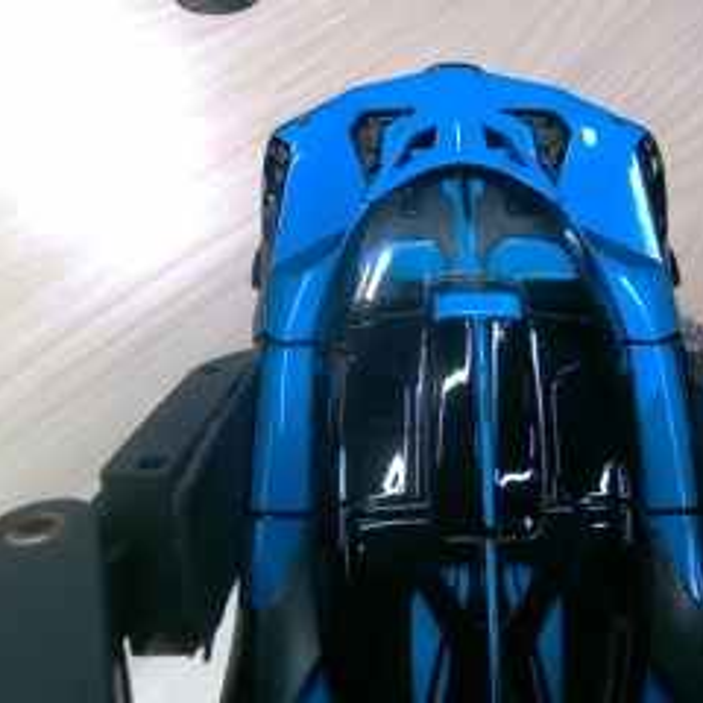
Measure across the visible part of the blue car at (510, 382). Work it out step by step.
True size ≈ 5.5 cm
Edges: (259, 382), (683, 382)
Size in pixels = 683 - 259 = 424 px
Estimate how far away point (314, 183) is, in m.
0.093
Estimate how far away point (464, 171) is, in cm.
9.4
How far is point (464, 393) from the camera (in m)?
0.073
